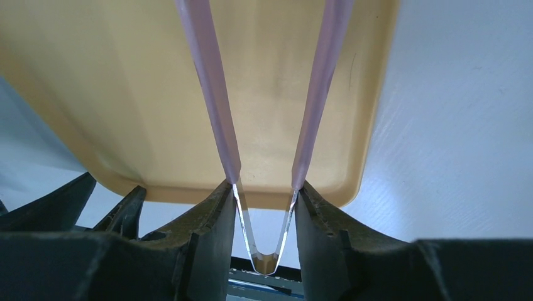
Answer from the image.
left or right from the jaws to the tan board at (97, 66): Left
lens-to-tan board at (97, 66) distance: 165 mm
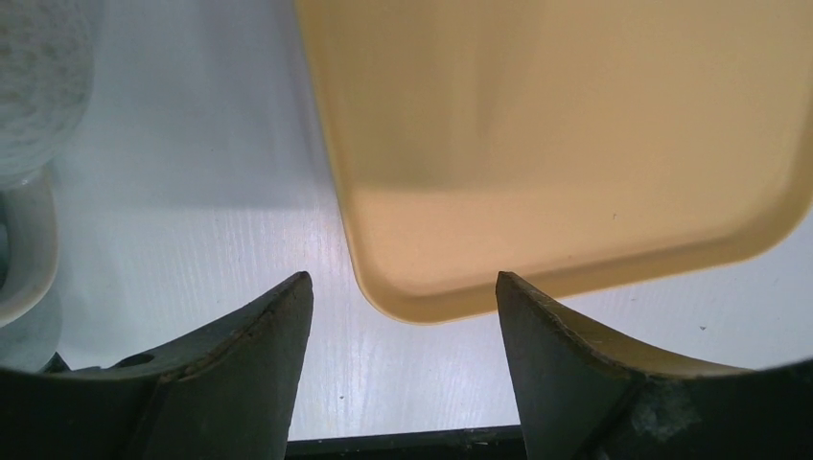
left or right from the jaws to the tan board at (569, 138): Right
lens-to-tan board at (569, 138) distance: 179 mm
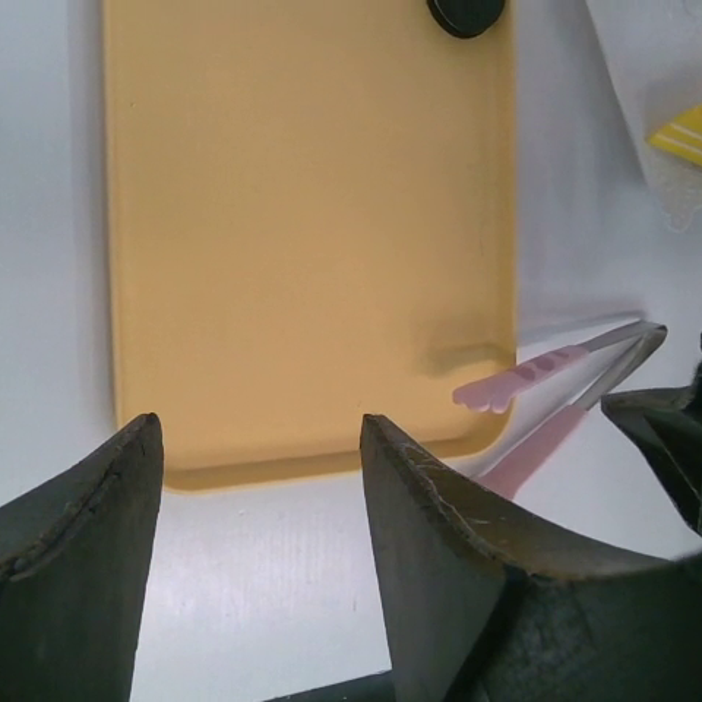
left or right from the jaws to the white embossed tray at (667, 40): Right
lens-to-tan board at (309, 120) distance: 309 mm
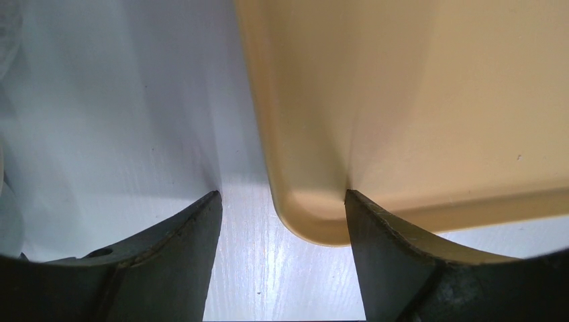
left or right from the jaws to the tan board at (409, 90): Right
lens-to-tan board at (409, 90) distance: 127 mm
